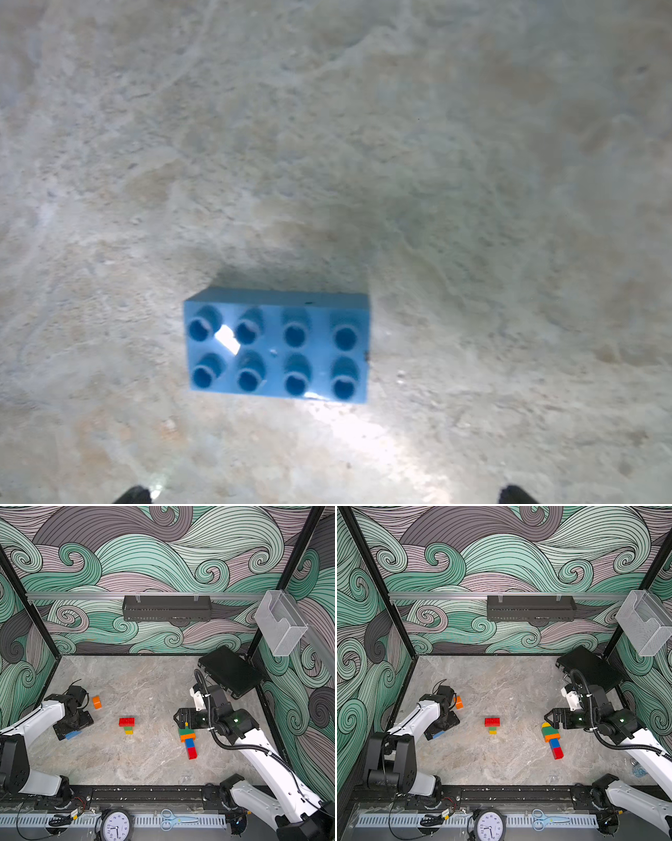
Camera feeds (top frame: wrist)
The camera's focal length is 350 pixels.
(1) How far forward, along the gripper's axis, is the light-blue oblong lego brick at (x=277, y=345) from the tips of the jaws? Round it. Reply in plain English.
Solution: Estimated 4 cm.
(2) Align with the light-blue oblong lego brick at (x=277, y=345): left or right? Reply in plain English.
Solution: From what I can see, left.
(3) vertical gripper-frame offset to the light-blue oblong lego brick at (x=277, y=345)? Round it. Reply in plain English.
Solution: Around 2 cm up, I think.
